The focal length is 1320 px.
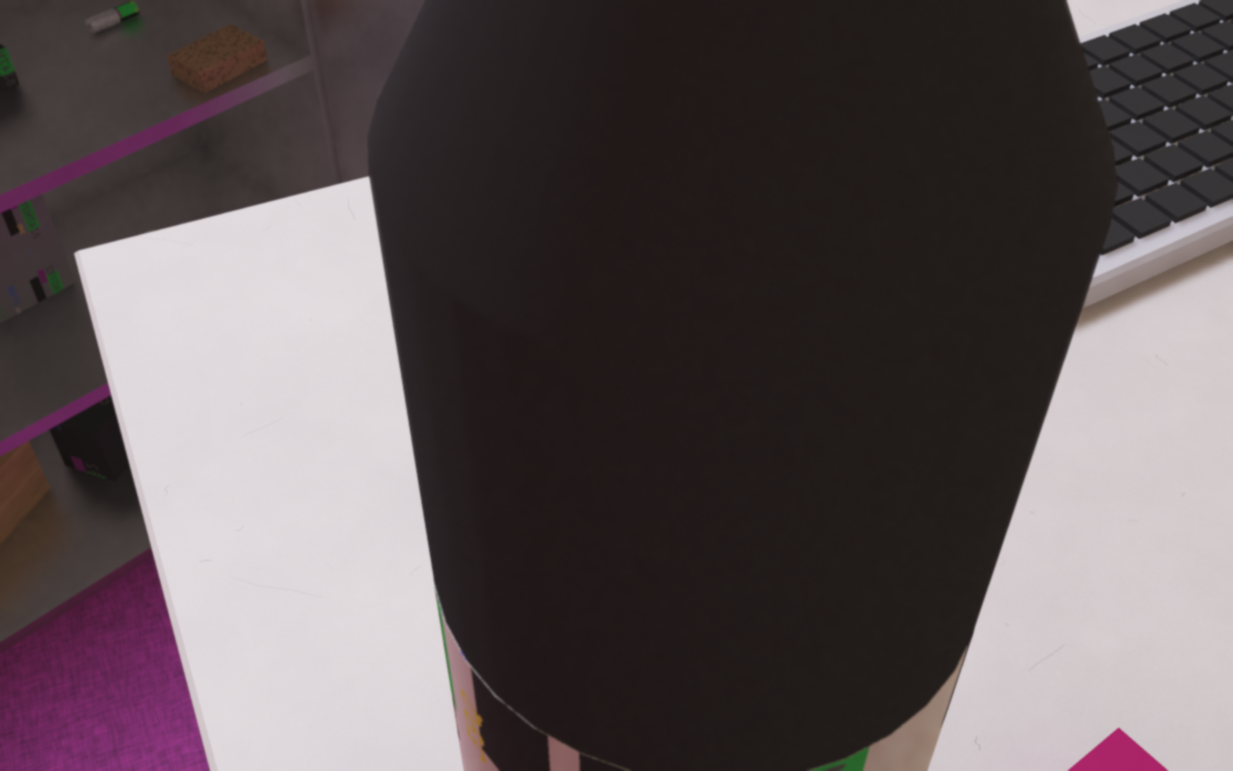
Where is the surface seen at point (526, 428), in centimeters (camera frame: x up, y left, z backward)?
(-0.5, 1.0, -14.2)

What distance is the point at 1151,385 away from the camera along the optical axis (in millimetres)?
456

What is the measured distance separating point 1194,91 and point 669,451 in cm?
50.2

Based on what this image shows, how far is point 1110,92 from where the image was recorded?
55.7 centimetres

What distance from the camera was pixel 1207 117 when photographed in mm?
542

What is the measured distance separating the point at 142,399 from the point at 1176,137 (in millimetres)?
411

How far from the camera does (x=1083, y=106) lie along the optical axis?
0.457ft

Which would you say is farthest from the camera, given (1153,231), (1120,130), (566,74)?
(1120,130)

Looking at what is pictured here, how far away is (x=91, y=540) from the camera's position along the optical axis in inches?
56.12

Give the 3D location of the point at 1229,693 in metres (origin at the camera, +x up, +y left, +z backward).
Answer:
(-0.086, -0.172, -0.369)

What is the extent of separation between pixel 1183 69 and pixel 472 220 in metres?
0.521

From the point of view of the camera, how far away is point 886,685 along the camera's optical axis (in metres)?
0.174

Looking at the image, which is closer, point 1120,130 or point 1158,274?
point 1158,274

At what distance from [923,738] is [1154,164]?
387 millimetres

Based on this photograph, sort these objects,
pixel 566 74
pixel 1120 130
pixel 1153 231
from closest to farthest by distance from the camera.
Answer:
pixel 566 74 → pixel 1153 231 → pixel 1120 130

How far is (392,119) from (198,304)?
0.362 meters

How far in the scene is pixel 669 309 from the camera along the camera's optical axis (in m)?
0.125

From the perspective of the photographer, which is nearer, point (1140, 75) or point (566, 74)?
point (566, 74)

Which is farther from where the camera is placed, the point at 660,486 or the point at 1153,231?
the point at 1153,231

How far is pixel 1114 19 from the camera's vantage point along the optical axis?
63.1 centimetres

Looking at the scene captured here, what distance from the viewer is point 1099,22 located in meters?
0.629

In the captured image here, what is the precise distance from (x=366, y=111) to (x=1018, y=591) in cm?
98.2

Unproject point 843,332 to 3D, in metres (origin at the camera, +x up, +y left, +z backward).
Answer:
(0.005, -0.022, -0.126)
